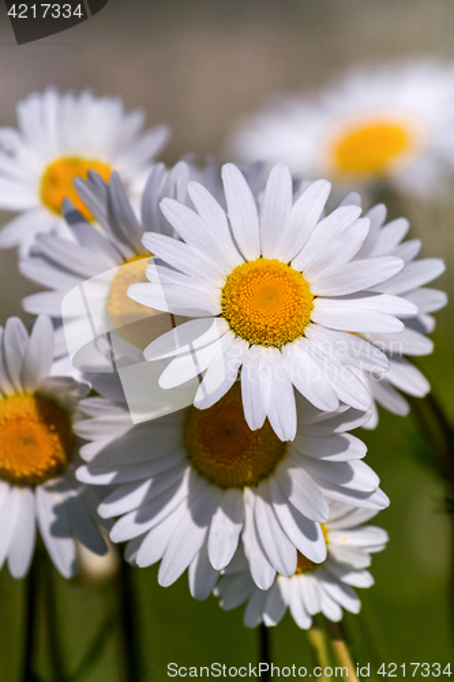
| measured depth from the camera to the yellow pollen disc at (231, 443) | 5.9 in. |
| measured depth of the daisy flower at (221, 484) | 6.0 in. |
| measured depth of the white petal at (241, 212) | 5.7 in. |
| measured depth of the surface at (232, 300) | 5.6 in. |
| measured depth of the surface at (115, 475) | 5.8 in. |
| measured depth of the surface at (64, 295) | 6.4 in. |
